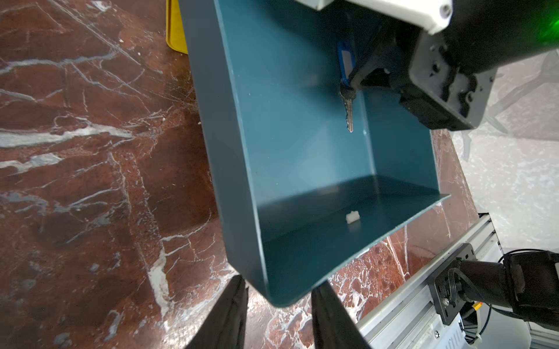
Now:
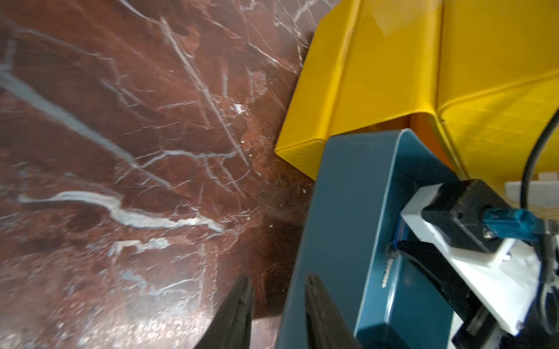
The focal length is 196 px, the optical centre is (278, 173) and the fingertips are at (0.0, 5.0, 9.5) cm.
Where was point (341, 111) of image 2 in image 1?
out of view
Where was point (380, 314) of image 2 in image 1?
[362, 167]
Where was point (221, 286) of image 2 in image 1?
[155, 191]
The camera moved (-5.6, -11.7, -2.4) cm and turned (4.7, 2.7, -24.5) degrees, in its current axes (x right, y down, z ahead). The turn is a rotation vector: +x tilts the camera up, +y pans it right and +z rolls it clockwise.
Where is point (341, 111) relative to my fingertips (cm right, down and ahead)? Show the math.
Match in image 1: out of view, so can't triangulate
Estimated depth ≈ 16.5 cm
Right of the camera ≈ 5.3 cm
Down from the camera ≈ -4.9 cm
From the fingertips = (right, down, depth) - fingertips = (5.3, -4.9, 16.5) - (0.0, 5.0, 9.5) = (5.3, -9.9, 7.0) cm
Is that point where the fingertips would close? no
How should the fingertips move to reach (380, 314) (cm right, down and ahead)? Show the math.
Match in image 1: (362, 167)
Lens distortion: small, but non-square pixels can throw off triangulation
Estimated depth ≈ 24.2 cm
Right of the camera ≈ 12.7 cm
Down from the camera ≈ 16.4 cm
From the fingertips = (right, down, depth) - fingertips = (12.7, 16.4, 24.2) - (0.0, 5.0, 9.5) = (12.7, 11.4, 14.7) cm
Is that point where the fingertips would close? no
